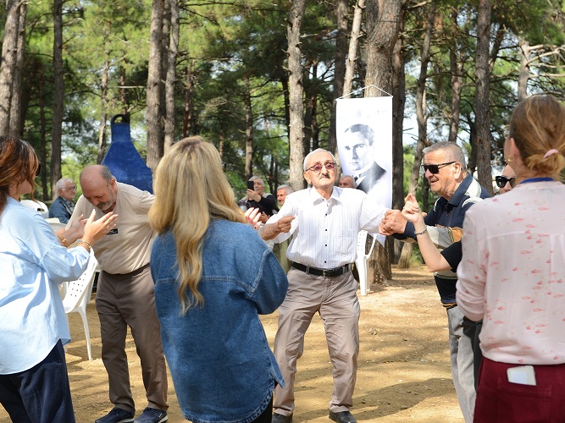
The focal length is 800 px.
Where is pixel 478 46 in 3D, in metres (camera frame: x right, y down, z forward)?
(4.44, -3.75, 18.18)

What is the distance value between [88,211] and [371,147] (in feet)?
20.0

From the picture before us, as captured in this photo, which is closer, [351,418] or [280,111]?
[351,418]

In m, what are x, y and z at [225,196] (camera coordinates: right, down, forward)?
(-0.21, -0.06, 3.01)

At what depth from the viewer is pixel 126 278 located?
5749 millimetres

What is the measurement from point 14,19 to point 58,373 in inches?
573

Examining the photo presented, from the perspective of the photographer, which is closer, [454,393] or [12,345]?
[12,345]

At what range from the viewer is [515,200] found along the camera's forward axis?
8.39ft

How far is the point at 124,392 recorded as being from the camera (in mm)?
5839

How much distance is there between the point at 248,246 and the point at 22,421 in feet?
4.67

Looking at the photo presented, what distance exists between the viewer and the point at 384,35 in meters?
12.8

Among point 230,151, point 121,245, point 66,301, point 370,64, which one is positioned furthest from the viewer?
point 230,151

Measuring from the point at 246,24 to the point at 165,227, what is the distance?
23520 mm

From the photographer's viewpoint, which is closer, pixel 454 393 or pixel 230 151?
pixel 454 393

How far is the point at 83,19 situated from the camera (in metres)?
27.2

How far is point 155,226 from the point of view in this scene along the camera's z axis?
9.98 ft

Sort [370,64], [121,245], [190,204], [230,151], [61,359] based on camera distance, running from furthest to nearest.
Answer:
[230,151], [370,64], [121,245], [61,359], [190,204]

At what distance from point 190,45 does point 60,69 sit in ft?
13.4

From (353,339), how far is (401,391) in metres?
1.30

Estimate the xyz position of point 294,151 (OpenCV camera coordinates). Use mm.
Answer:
(247, -1260, 16687)

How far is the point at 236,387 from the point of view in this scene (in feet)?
9.93

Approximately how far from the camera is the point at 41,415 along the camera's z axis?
11.2 feet

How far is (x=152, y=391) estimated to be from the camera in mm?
5799
